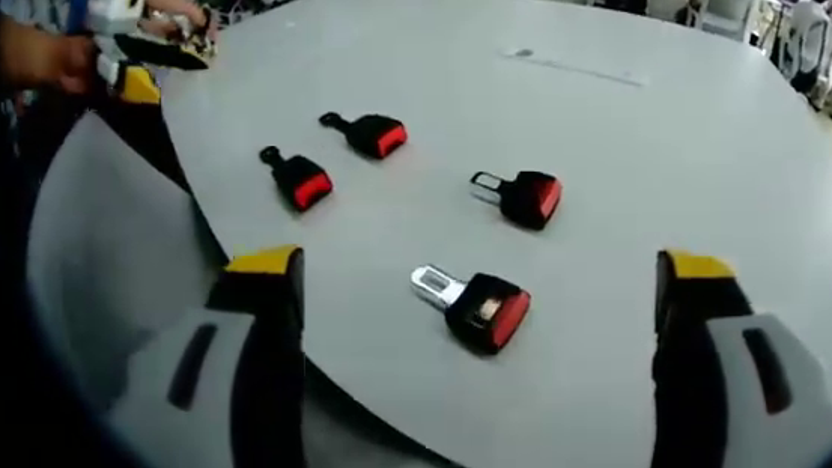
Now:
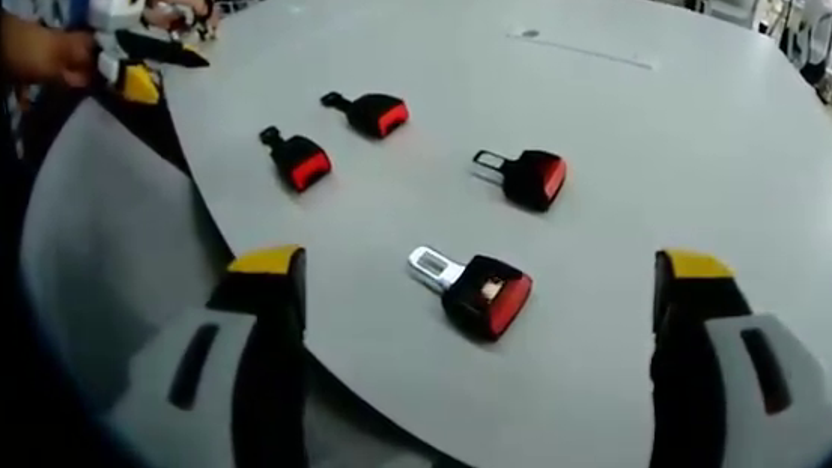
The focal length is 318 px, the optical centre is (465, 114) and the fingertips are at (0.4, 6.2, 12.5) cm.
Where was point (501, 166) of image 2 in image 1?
[498, 186]
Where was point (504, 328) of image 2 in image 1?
[504, 342]
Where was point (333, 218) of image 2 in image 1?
[335, 237]
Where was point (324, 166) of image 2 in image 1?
[325, 186]
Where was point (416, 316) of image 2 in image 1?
[418, 333]
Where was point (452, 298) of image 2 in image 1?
[454, 315]
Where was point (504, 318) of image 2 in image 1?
[504, 332]
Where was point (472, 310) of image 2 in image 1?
[475, 325]
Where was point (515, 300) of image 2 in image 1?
[514, 315]
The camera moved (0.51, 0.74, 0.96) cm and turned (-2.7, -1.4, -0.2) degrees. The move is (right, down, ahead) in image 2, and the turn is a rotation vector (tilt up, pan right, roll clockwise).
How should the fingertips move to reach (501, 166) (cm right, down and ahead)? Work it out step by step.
Match in image 1: (498, 186)
Lens distortion: small
Without the rotation = (498, 186) rotated by (2.7, 1.4, 0.2) degrees = (505, 171)
Shift in y = 171 − 166 = 5 px, too small to triangulate
Estimated depth ≈ 29.6 cm
Right of the camera ≈ 3.5 cm
Down from the camera ≈ 4.9 cm
From the fingertips = (right, down, depth) − fingertips = (3.5, 4.9, 29.6) − (0.4, 6.2, 12.5) = (3.1, -1.3, 17.1) cm
Is that point where the fingertips would close? no
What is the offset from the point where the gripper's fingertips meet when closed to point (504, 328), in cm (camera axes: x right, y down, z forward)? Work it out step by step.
Match in image 1: (504, 342)
Lens distortion: too large to triangulate
Estimated depth ≈ 16.5 cm
Right of the camera ≈ 2.5 cm
Down from the camera ≈ 13.4 cm
From the fingertips = (right, down, depth) − fingertips = (2.5, 13.4, 16.5) − (0.4, 6.2, 12.5) = (2.1, 7.2, 4.0) cm
Is that point where the fingertips would close? no
